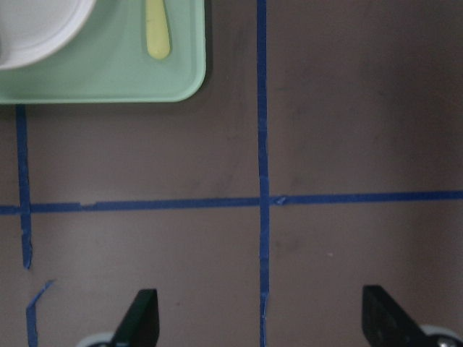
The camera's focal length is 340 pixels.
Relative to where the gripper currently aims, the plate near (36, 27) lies 20 cm left and 18 cm up.
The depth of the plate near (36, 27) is 32 cm.
